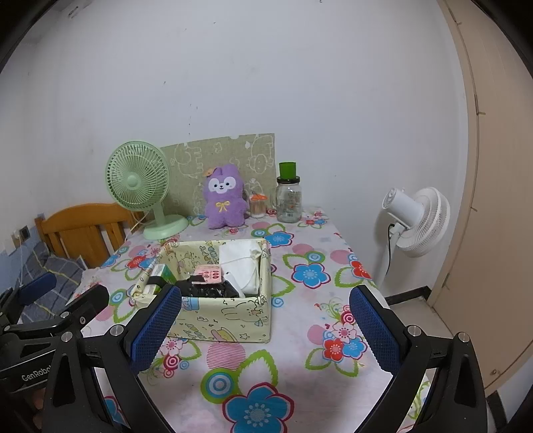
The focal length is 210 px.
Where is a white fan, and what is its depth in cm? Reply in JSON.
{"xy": [422, 215], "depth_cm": 59.7}
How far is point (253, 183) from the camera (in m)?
0.756
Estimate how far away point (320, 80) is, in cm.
58.8
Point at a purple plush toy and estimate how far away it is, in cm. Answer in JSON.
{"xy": [226, 208], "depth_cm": 64.3}
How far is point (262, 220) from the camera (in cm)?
69.5
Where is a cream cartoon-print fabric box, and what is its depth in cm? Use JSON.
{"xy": [215, 319], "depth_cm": 25.0}
